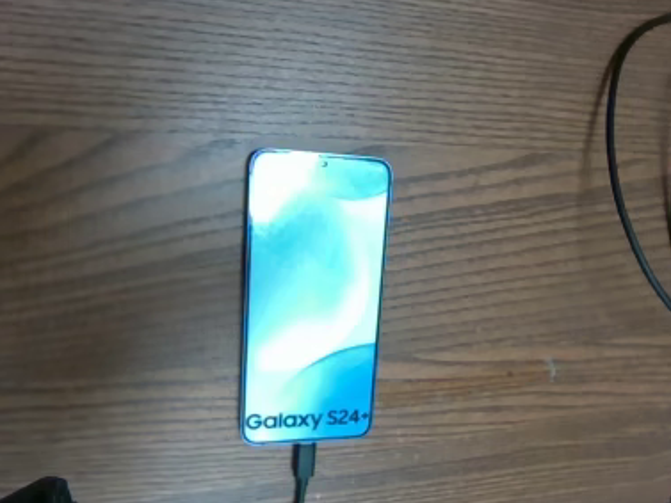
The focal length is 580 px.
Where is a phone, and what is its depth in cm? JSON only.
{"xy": [315, 191], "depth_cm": 29.8}
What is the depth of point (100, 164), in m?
0.272
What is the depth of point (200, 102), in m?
0.280
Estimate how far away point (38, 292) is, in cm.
27.5
